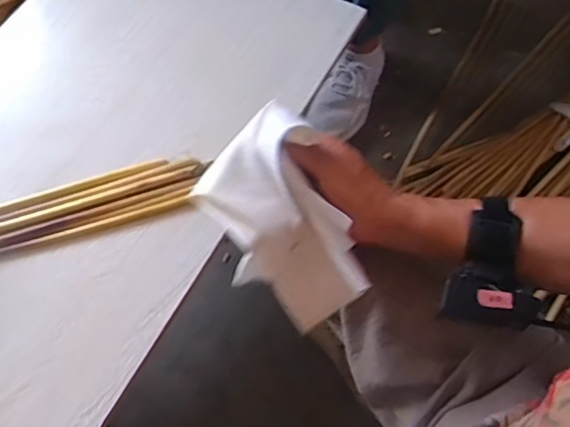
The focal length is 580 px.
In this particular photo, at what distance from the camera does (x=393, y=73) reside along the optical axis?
3.874 feet

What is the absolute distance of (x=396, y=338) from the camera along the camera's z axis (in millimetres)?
520

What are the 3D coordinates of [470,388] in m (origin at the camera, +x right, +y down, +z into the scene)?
(0.157, 0.149, 0.490)

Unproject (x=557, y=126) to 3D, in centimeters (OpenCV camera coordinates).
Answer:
(44.8, -14.3, 94.7)

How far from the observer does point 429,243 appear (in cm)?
44.9

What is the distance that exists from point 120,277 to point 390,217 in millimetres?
337

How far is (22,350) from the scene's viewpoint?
60.6cm

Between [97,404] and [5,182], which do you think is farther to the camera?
[5,182]

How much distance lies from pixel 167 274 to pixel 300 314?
201mm

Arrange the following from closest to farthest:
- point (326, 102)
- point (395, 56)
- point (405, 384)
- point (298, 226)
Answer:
1. point (298, 226)
2. point (405, 384)
3. point (326, 102)
4. point (395, 56)

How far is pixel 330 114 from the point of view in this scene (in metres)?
1.015

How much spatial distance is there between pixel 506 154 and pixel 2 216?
74.5 centimetres

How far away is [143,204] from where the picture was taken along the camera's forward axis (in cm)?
67.3

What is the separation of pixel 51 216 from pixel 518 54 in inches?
35.46

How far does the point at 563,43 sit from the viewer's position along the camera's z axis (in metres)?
1.076

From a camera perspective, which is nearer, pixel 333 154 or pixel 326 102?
pixel 333 154

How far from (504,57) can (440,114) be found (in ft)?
0.582

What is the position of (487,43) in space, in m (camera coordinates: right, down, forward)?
(0.389, -0.328, 1.108)

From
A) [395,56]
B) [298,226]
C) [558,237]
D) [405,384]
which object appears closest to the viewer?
[558,237]

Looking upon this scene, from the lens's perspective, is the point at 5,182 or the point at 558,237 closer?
the point at 558,237

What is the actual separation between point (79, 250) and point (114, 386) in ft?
0.525

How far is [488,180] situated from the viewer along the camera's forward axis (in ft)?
3.073

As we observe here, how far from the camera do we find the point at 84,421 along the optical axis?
57.4 centimetres
